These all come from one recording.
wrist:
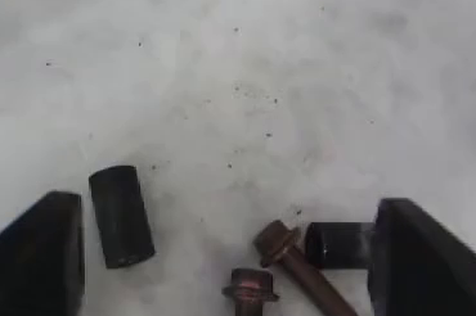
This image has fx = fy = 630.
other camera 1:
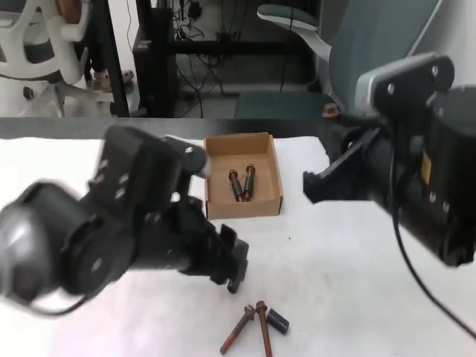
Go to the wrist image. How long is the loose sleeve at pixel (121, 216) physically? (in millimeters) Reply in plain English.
The real-world length of the loose sleeve at pixel (121, 216) comes to approximately 35 mm.

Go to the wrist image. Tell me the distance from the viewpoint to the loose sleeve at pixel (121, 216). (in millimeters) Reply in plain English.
The estimated depth of the loose sleeve at pixel (121, 216) from the camera is 224 mm.

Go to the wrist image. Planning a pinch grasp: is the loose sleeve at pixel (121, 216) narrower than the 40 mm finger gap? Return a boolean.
True

